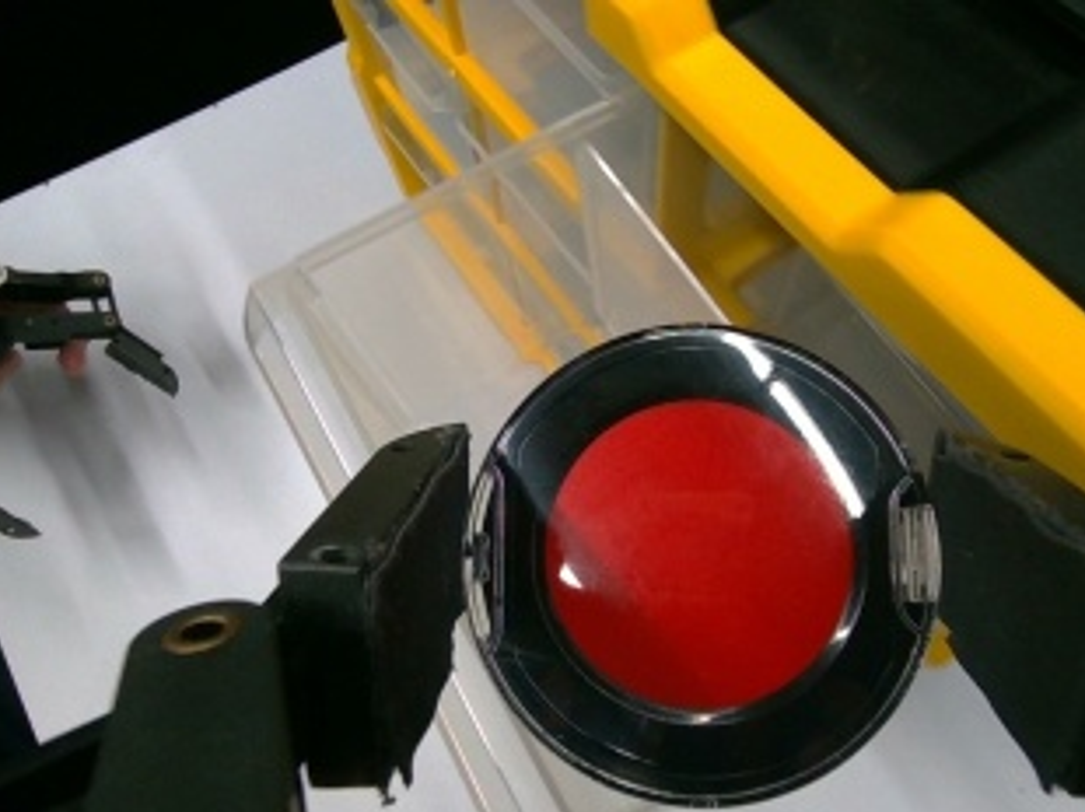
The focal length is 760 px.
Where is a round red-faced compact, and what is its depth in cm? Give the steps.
Pixel: (701, 582)
Edges: (474, 565), (932, 565)
Size in the image = 932 − 474 = 458 px
Actual size ≈ 5.0 cm
Distance = focal length × actual size / size in the image = 760 × 5.0 / 458 = 8.3 cm
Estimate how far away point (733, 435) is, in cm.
8.7
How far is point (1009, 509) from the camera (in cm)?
7.5
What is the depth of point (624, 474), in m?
0.086
